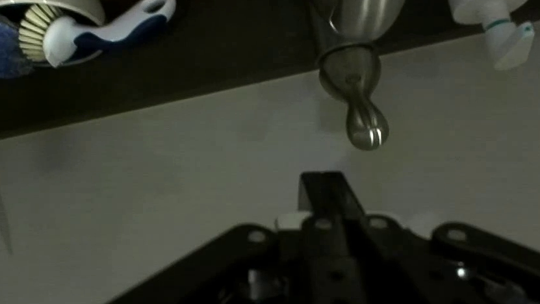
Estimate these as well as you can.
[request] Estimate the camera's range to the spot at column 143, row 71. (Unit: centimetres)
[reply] 52 cm
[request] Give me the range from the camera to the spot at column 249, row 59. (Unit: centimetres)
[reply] 51 cm
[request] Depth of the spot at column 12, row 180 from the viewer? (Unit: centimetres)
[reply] 55 cm
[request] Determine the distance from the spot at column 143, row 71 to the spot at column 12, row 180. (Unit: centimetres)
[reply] 21 cm
